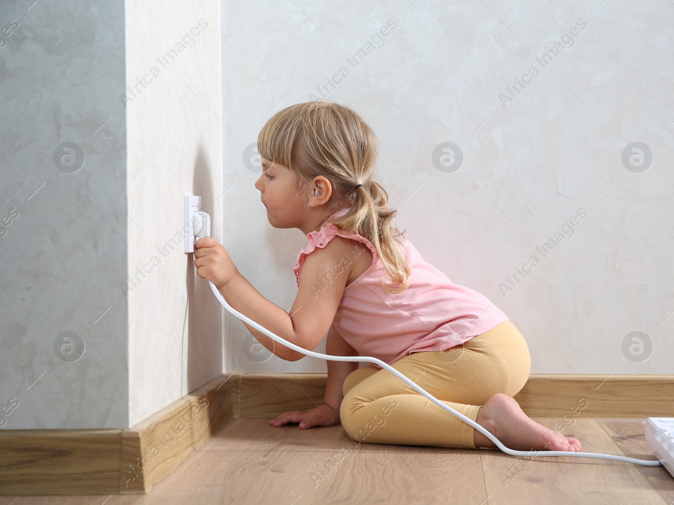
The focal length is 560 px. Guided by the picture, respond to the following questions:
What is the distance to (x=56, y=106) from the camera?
75 cm

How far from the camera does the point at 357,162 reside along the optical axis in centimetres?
106

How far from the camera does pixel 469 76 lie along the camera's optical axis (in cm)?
116

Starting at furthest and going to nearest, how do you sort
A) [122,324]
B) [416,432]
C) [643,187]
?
1. [643,187]
2. [416,432]
3. [122,324]

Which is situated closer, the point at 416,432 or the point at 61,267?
the point at 61,267

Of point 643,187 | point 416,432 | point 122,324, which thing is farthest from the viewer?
point 643,187

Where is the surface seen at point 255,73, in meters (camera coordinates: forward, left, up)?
(1.19, 0.17, 0.38)

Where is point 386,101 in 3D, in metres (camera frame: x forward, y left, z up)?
(1.17, -0.10, 0.31)

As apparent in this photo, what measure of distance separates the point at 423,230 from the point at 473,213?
0.36ft

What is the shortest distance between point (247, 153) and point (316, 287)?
363 mm

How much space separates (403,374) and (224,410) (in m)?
0.37

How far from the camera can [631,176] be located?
1128mm

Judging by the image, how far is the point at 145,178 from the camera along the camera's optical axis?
0.80m

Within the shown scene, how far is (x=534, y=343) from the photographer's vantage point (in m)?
1.15

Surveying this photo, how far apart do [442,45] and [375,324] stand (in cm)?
59

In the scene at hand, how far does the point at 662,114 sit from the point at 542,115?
0.24 metres

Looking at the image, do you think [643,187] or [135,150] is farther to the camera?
[643,187]

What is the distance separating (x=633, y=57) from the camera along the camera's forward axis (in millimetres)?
1129

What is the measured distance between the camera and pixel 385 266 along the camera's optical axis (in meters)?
1.00

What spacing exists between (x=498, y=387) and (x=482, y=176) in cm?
43

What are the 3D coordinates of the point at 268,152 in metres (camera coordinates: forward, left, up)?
(1.07, 0.13, 0.19)

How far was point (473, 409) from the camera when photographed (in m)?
0.95
